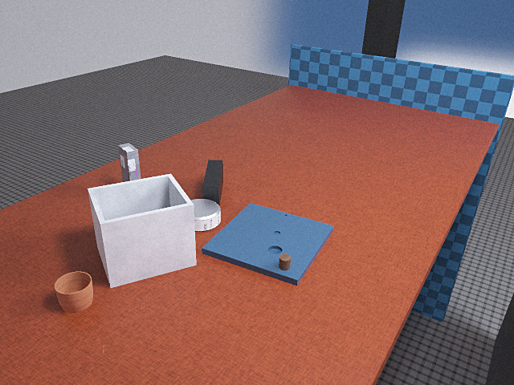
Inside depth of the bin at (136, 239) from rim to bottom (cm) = 12.0
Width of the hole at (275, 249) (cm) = 2.7
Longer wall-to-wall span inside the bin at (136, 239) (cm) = 13.7
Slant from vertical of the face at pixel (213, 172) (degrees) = 90
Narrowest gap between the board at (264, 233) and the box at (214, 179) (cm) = 5.3
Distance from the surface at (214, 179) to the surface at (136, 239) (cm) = 29.3
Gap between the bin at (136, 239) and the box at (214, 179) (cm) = 9.4
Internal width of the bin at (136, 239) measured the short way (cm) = 11.4
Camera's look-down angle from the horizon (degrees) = 28
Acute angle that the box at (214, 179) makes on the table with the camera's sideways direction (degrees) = 90
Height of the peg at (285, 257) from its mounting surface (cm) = 2.2
